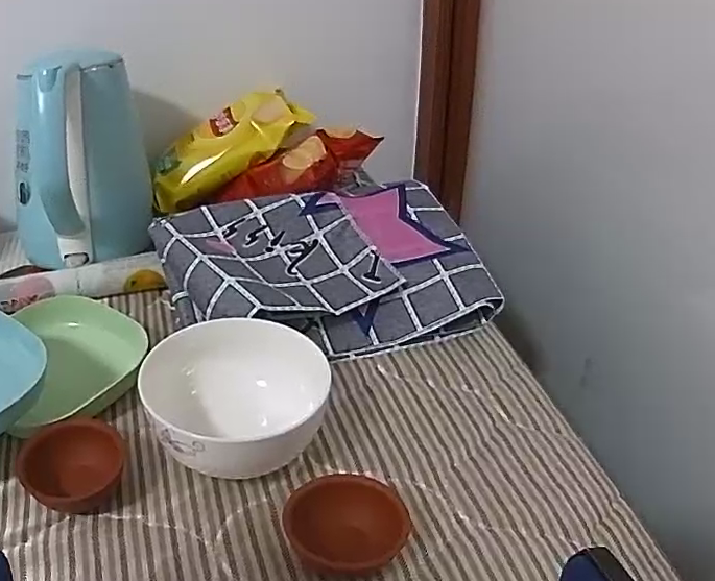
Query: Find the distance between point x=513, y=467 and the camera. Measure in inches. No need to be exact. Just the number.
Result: 17
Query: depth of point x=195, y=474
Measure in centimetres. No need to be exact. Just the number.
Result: 40
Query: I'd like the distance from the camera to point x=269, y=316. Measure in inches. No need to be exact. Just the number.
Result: 18
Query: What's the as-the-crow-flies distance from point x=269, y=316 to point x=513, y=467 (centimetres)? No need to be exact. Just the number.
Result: 20
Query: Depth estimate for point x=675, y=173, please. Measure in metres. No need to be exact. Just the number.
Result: 0.48
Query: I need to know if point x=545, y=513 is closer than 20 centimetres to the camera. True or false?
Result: false
